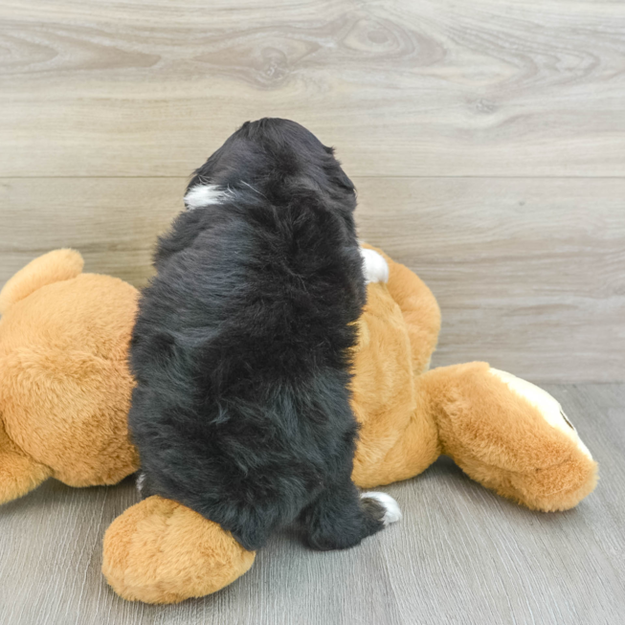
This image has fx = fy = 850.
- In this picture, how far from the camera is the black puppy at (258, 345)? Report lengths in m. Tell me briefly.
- Along the camera's viewing axis, the black puppy at (258, 345) is 0.521 m out.
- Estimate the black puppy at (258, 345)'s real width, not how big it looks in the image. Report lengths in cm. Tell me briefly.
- The breadth of the black puppy at (258, 345) is about 13.9 cm.
